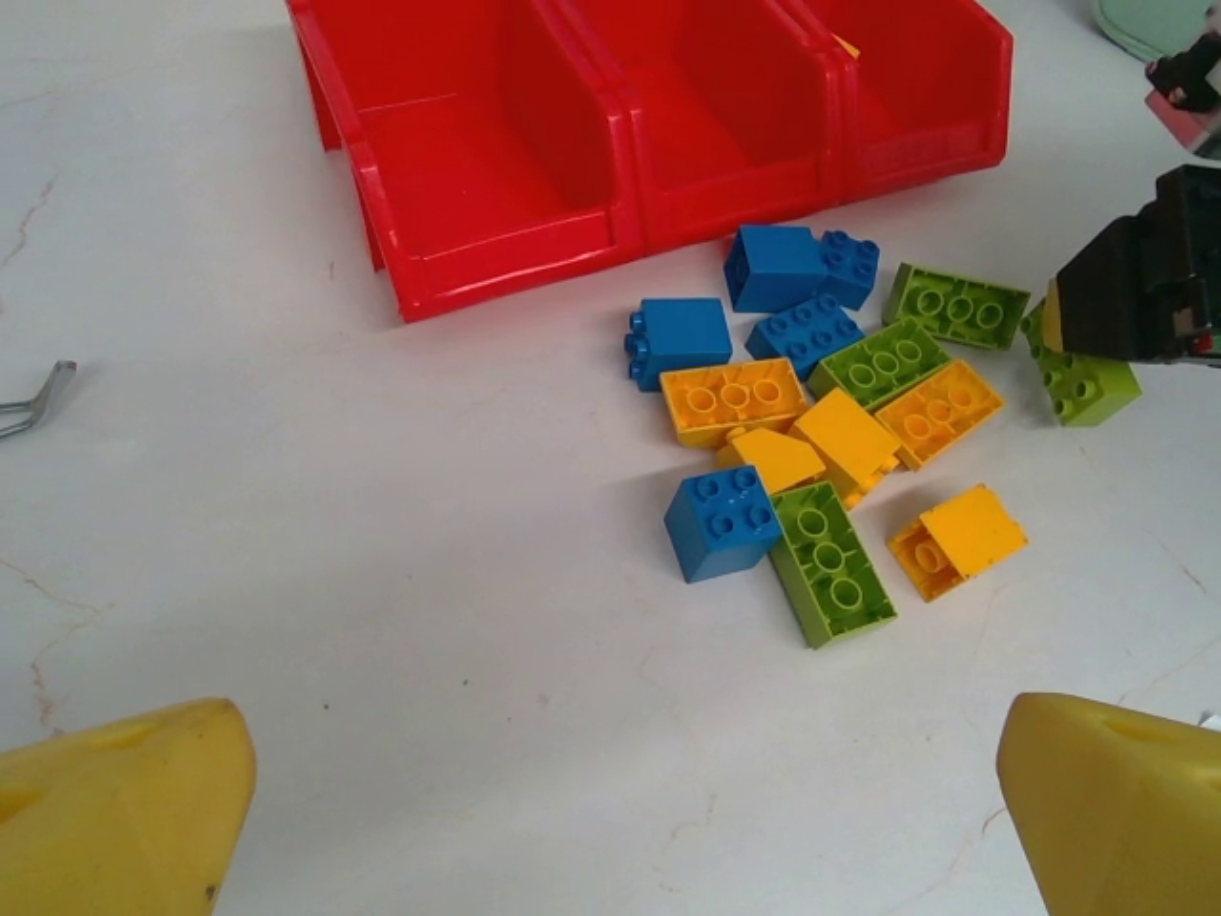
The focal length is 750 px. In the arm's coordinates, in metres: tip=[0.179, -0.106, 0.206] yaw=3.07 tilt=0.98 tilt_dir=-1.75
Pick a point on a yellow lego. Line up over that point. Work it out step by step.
Yellow lego: pixel (960, 539)
Where the gripper would land: (537, 832)
Offset right in the picture ≈ 0.168 m
Offset up in the picture ≈ 0.108 m
Picture right, in the arm's axes = (cos(yaw), sin(yaw)) = (cos(3.07), sin(3.07)) = (-0.997, 0.072)
Picture up, in the arm's axes = (-sin(yaw), cos(yaw)) = (-0.072, -0.997)
Move = offset right × picture right + offset up × picture up = 0.168 × (-0.997, 0.072) + 0.108 × (-0.072, -0.997) = (-0.175, -0.096) m
New position = tip + move = (0.179, -0.106) + (-0.175, -0.096) = (0.004, -0.202) m
Distance to move = √((-0.175)² + (-0.096)²) = 0.200 m
Lined up before the move (within 0.02 m)? 0.200 ≥ 0.02, so no
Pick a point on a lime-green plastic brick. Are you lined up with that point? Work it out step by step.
Lime-green plastic brick: pixel (836, 596)
Where the gripper would land: (537, 832)
Offset right in the picture ≈ 0.117 m
Offset up in the picture ≈ 0.087 m
Picture right, in the arm's axes = (cos(yaw), sin(yaw)) = (cos(3.07), sin(3.07)) = (-0.997, 0.072)
Picture up, in the arm's axes = (-sin(yaw), cos(yaw)) = (-0.072, -0.997)
Move = offset right × picture right + offset up × picture up = 0.117 × (-0.997, 0.072) + 0.087 × (-0.072, -0.997) = (-0.123, -0.078) m
New position = tip + move = (0.179, -0.106) + (-0.123, -0.078) = (0.056, -0.184) m
Distance to move = √((-0.123)² + (-0.078)²) = 0.146 m
Lined up (within 0.02 m)? 0.146 ≥ 0.02, so no
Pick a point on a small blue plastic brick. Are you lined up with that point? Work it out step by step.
Small blue plastic brick: pixel (722, 525)
Where the gripper would land: (537, 832)
Offset right in the picture ≈ 0.064 m
Offset up in the picture ≈ 0.104 m
Picture right, in the arm's axes = (cos(yaw), sin(yaw)) = (cos(3.07), sin(3.07)) = (-0.997, 0.072)
Picture up, in the arm's axes = (-sin(yaw), cos(yaw)) = (-0.072, -0.997)
Move = offset right × picture right + offset up × picture up = 0.064 × (-0.997, 0.072) + 0.104 × (-0.072, -0.997) = (-0.071, -0.099) m
New position = tip + move = (0.179, -0.106) + (-0.071, -0.099) = (0.108, -0.205) m
Distance to move = √((-0.071)² + (-0.099)²) = 0.122 m
Lined up (within 0.02 m)? 0.122 ≥ 0.02, so no
